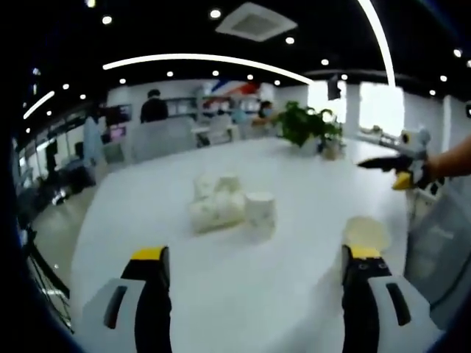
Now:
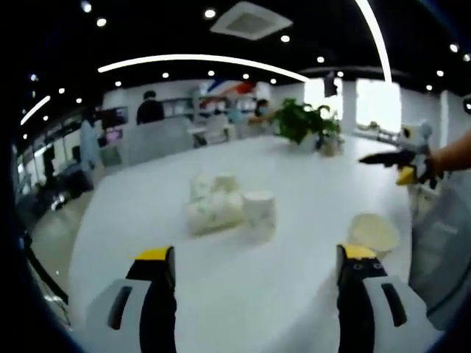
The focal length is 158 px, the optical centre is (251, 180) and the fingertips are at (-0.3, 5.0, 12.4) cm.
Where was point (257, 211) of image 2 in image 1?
[259, 211]
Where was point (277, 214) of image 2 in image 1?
[276, 215]
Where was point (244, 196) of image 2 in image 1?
[247, 197]
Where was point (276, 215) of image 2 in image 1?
[276, 215]
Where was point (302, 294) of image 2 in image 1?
[301, 294]
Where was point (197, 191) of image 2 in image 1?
[201, 191]
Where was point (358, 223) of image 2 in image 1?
[352, 226]
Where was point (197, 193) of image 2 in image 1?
[201, 192]
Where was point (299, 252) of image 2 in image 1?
[298, 252]
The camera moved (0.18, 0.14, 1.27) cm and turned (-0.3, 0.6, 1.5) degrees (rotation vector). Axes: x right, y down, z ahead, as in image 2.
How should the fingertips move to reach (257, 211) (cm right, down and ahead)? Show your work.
In image 1: (259, 211)
Lens distortion: small
Without the rotation = (259, 211) rotated by (0.3, -0.6, -1.5) degrees = (258, 210)
Parallax in x = 258 − 257 = 1 px, too small to triangulate
Estimated depth ≈ 24.0 cm
Right of the camera = (x − centre x) × depth ÷ focal length = (257 − 251) × 24.0 ÷ 158 = 0.9 cm
Down from the camera = (y − centre y) × depth ÷ focal length = (211 − 180) × 24.0 ÷ 158 = 4.7 cm
From the fingertips = (right, down, depth) − fingertips = (0.9, 4.7, 24.0) − (-0.3, 5.0, 12.4) = (1.2, -0.3, 11.6) cm
Between the fingers? no
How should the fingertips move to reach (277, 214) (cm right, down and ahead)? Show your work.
In image 1: (276, 215)
Lens distortion: small
Without the rotation = (276, 215) rotated by (0.3, -0.6, -1.5) degrees = (275, 213)
Parallax in x = 275 − 277 = -2 px, too small to triangulate
Estimated depth ≈ 33.6 cm
Right of the camera ≈ 5.7 cm
Down from the camera ≈ 7.4 cm
From the fingertips = (right, down, depth) − fingertips = (5.7, 7.4, 33.6) − (-0.3, 5.0, 12.4) = (6.0, 2.4, 21.2) cm
Between the fingers? no
